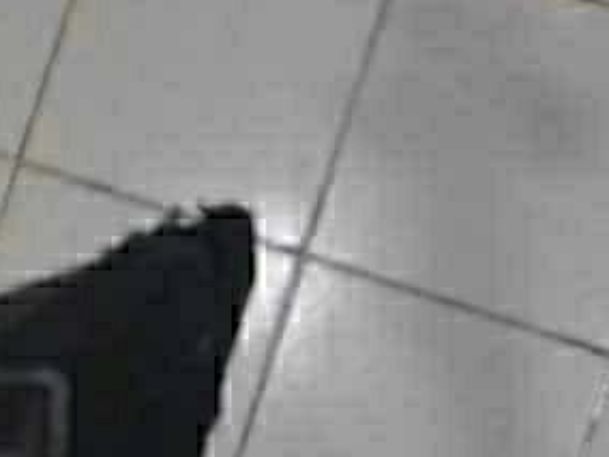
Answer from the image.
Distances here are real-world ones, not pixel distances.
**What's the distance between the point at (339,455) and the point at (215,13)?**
~0.4 m.

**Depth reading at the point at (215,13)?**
~1.3 m.

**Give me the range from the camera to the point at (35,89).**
~1.3 m.

